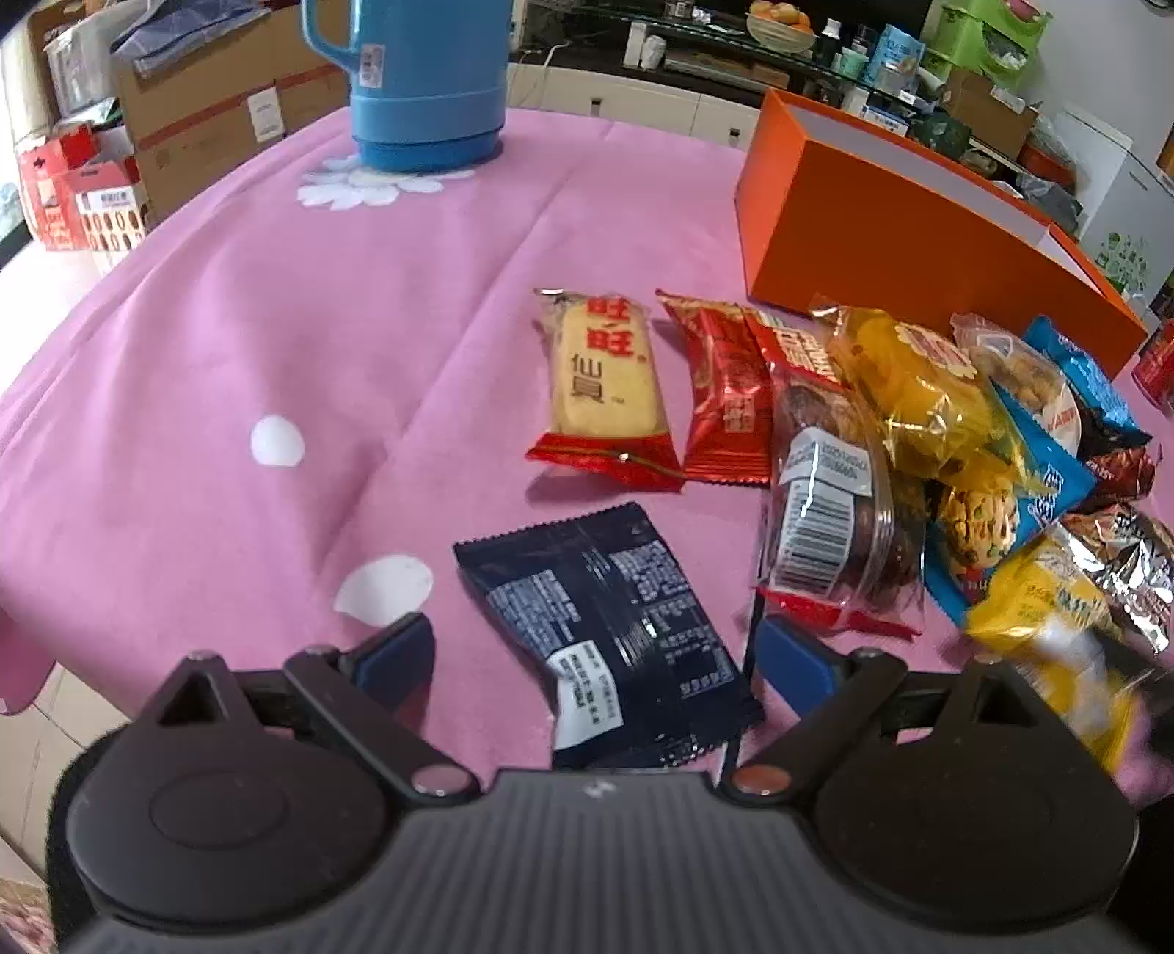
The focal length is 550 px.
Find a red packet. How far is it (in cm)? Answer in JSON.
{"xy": [723, 396], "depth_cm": 20.8}
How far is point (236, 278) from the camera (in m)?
0.252
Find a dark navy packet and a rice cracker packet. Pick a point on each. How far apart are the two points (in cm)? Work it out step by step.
Dark navy packet: at (610, 624), depth ≈ 15.5 cm
Rice cracker packet: at (602, 373), depth ≈ 20.5 cm
Difference in the image plane ≈ 8.3 cm
Depth difference = 20.5 − 15.5 = 5.0 cm
Straight-line distance = √(difference in the image plane² + depth difference²) = √(8.3² + 5.0²) = 9.7 cm
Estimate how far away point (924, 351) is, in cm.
18.3
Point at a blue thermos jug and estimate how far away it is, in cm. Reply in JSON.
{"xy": [425, 80], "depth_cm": 29.3}
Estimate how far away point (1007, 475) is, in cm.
18.0
